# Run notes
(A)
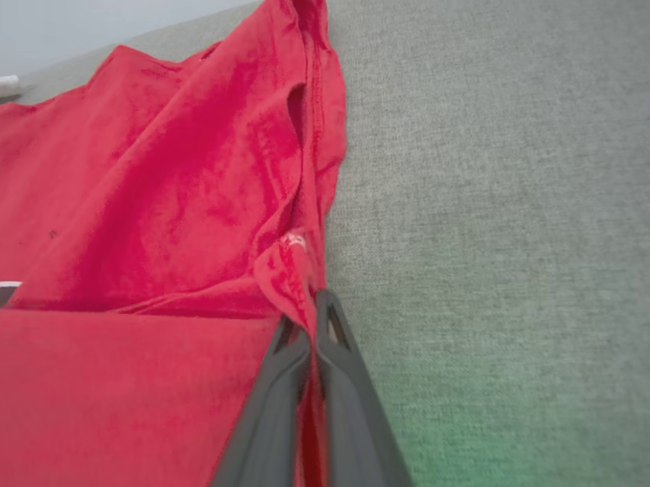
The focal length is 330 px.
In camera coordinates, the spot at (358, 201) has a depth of 144 mm.
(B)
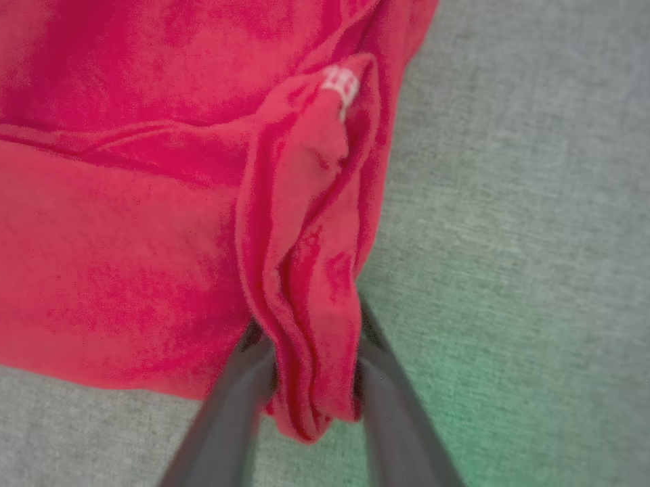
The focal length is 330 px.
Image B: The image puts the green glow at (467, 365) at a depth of 96 mm.
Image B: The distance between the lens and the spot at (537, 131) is 98 mm.
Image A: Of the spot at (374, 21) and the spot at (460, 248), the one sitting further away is the spot at (374, 21).
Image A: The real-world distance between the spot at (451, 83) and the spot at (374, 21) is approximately 75 mm.
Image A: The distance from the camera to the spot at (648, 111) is 144 mm.
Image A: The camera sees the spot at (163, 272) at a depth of 134 mm.
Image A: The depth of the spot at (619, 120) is 144 mm.
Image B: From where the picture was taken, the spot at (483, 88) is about 98 mm away.
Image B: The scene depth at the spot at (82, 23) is 88 mm.
